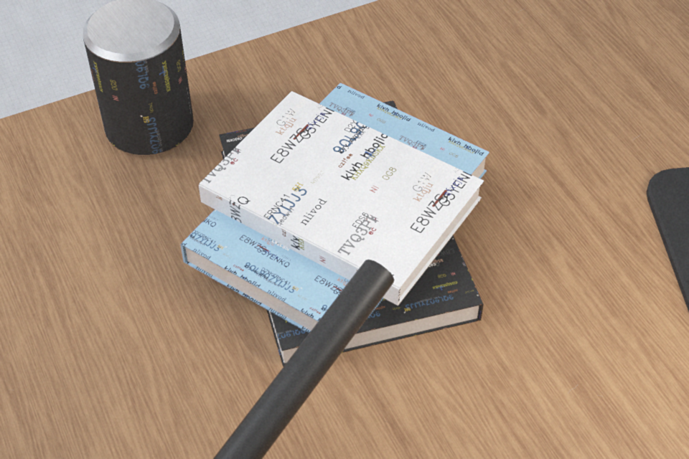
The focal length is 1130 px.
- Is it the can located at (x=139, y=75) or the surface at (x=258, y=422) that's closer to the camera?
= surface at (x=258, y=422)
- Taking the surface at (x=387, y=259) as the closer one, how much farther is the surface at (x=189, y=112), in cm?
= 14.6
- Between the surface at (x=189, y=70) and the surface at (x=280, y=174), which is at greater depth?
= surface at (x=189, y=70)
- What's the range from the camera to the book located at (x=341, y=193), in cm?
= 82.0
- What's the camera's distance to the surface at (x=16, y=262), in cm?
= 85.8
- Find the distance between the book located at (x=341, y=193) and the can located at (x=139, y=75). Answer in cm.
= 18.1
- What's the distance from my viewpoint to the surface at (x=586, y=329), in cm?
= 81.8
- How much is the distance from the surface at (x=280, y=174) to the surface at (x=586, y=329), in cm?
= 24.9
